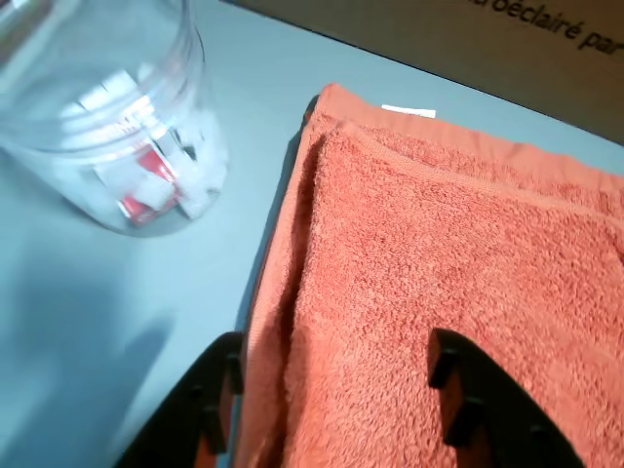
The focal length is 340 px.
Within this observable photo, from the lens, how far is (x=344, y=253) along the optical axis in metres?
0.152

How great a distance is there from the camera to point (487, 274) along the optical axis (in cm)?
15.3

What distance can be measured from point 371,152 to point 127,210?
12.0 centimetres

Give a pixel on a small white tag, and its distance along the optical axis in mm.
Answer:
(409, 111), 200 mm

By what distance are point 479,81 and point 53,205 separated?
0.250 metres

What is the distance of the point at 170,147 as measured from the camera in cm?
13.3

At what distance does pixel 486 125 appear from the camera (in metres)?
0.199

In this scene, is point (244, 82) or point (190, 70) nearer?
point (190, 70)

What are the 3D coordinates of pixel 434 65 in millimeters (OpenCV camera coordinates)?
(89, -114, 203)

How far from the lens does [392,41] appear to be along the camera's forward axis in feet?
0.656

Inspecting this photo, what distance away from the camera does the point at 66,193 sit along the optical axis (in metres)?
0.145

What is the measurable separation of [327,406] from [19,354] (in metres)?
0.142

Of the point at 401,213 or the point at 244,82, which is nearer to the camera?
the point at 401,213

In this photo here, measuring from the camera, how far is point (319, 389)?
13.0 centimetres

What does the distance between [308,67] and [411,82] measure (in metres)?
0.064

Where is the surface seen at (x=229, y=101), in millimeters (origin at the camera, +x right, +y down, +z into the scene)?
(-33, -92, 201)

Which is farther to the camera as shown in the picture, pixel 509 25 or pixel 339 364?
pixel 509 25

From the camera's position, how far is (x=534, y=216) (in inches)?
6.59
